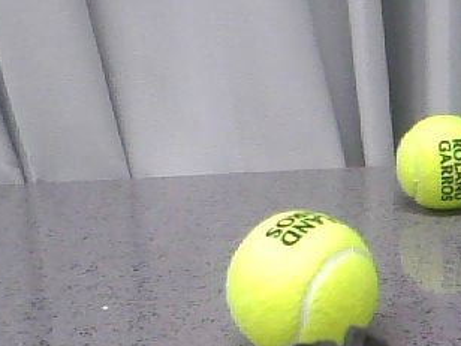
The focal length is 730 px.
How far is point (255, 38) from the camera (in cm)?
62.3
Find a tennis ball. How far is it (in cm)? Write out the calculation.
Pixel: (301, 274)
Edge pixels: (226, 299), (372, 261)
Size in the image = sqrt((372 - 226)^2 + (299 - 261)^2) = 151 px
Actual size ≈ 6.6 cm
Distance from the camera = focal length * actual size / size in the image = 730 * 6.6 / 151 = 31.9 cm
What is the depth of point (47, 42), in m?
0.62
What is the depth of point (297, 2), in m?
0.61
